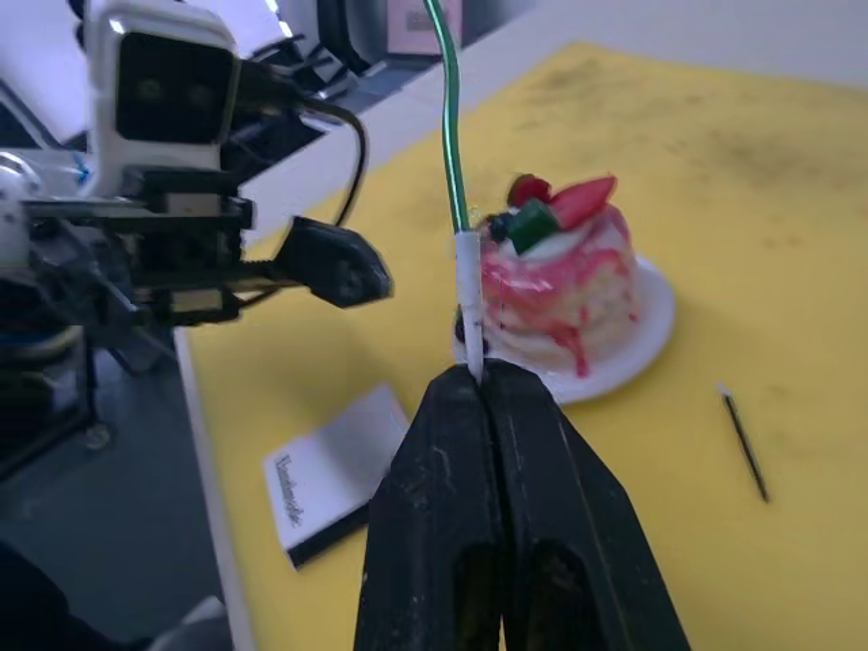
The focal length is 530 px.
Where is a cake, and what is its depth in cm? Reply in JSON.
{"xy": [559, 258], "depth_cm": 24.2}
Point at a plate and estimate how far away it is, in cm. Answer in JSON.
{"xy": [610, 373], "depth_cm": 25.9}
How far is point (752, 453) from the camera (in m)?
0.219
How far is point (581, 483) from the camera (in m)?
0.066
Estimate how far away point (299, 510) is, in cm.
27.9
